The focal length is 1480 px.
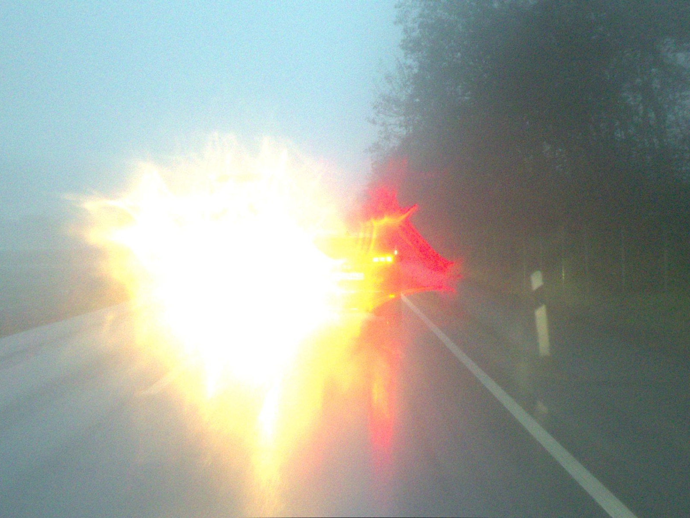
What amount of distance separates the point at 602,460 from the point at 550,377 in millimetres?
7988

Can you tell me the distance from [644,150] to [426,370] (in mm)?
14704

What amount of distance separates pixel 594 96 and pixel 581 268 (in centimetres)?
1228

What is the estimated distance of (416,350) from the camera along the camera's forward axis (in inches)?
896

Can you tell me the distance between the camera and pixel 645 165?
35703mm

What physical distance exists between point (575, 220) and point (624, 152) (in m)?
6.27

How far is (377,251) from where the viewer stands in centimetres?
2280

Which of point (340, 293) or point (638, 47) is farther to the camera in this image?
point (638, 47)

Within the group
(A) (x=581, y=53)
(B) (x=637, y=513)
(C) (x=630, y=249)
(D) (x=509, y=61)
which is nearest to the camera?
(B) (x=637, y=513)

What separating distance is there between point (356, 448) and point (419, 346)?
1828mm

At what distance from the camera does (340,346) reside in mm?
22813

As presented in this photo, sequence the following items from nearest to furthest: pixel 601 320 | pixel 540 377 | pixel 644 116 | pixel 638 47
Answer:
pixel 540 377 < pixel 601 320 < pixel 638 47 < pixel 644 116

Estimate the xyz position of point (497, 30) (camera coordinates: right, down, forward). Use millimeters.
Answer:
(3728, -5540, 36117)

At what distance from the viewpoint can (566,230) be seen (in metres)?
47.7

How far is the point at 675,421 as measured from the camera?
13228 millimetres

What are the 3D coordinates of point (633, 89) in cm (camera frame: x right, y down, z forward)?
(757, -442, 3863)

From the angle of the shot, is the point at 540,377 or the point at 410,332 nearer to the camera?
the point at 540,377

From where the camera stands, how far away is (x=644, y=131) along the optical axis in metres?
35.5

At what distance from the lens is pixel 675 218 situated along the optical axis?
33.9m

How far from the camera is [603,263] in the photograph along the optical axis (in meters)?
41.7

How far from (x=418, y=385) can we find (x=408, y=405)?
376mm

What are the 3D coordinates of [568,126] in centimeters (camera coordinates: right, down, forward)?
(515, -303, 3405)

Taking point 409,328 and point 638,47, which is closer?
point 409,328
